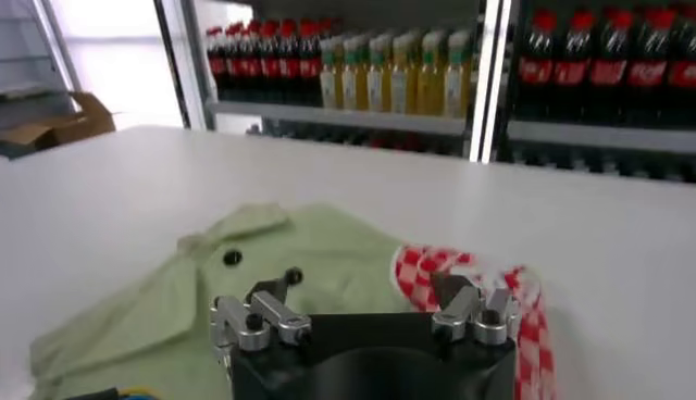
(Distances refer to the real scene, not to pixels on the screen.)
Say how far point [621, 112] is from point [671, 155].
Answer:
27.1 cm
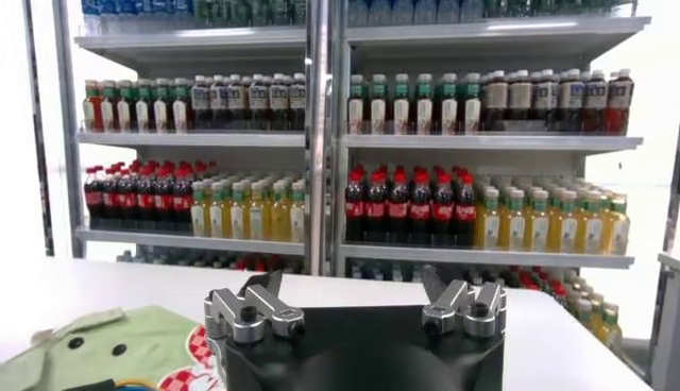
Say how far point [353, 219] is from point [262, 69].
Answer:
75.7 cm
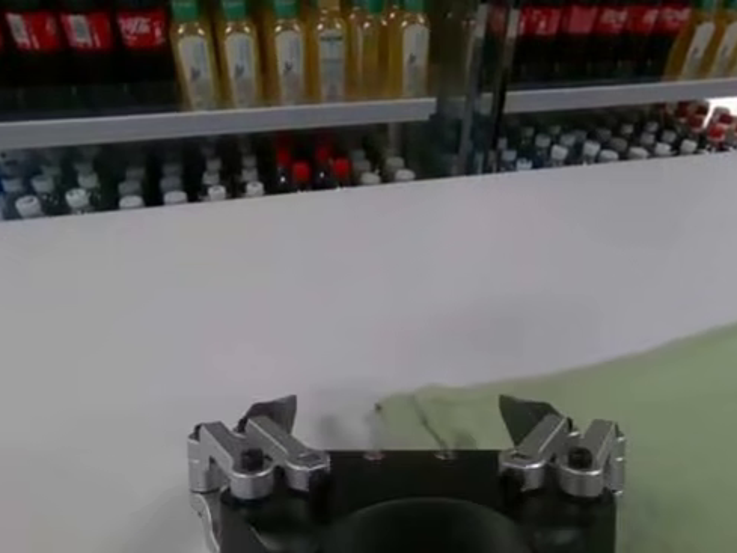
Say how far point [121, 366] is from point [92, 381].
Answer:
1.5 cm
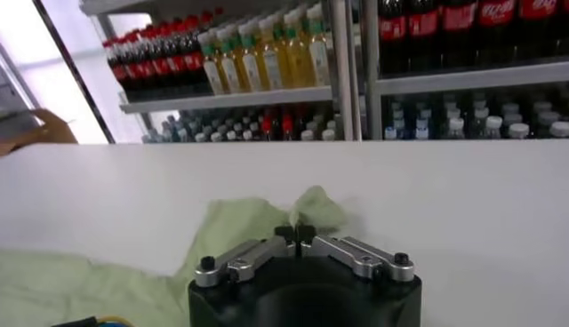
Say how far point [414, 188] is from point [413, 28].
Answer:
56.8 cm
